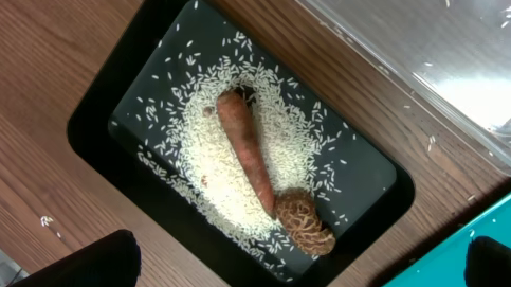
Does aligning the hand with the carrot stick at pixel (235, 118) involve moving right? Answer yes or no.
no

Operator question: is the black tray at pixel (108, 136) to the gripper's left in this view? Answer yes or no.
yes

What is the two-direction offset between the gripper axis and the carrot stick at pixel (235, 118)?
left by 5.9 cm and down by 5.1 cm

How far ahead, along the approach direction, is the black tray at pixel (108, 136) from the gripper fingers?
23.6 cm

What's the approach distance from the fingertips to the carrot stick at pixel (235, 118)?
20.0 cm

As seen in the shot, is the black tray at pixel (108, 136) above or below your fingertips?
above

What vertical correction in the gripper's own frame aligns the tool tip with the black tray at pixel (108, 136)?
down by 8.7 cm

